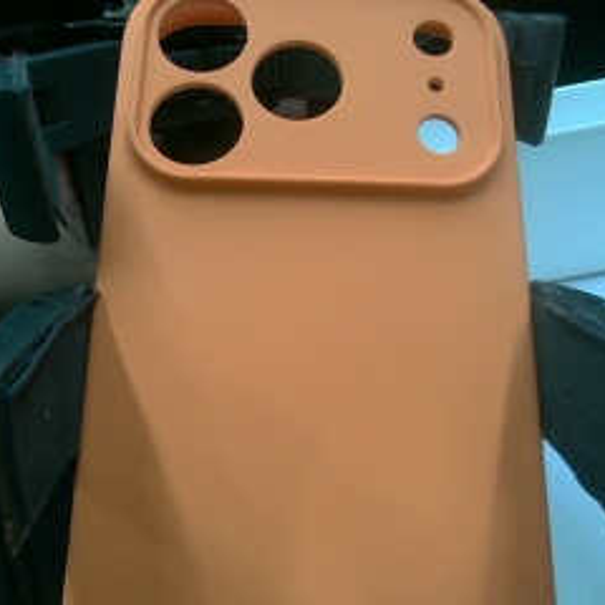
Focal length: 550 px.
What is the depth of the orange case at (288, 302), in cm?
8.2
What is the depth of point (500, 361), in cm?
8.1
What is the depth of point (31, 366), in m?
0.065
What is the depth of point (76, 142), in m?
0.108
